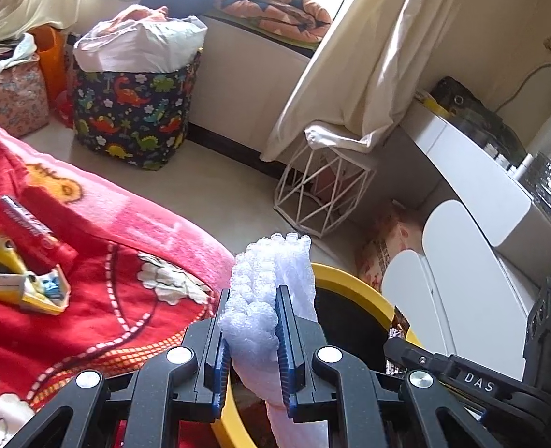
Q: What's the distance to the dinosaur-print bag from the camera position? I need it in centimeters. A rough figure will do.
A: 94
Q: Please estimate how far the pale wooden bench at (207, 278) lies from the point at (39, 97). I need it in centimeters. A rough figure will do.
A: No pale wooden bench in view.
Q: Where in the image can you see a yellow wrapper?
A: (9, 280)
Q: Give a pixel on a yellow-rimmed black bin, and its distance along the optical axis in centimeters.
A: (352, 280), 35 centimetres
Q: Give the pixel coordinates of the red wrapper.
A: (28, 225)
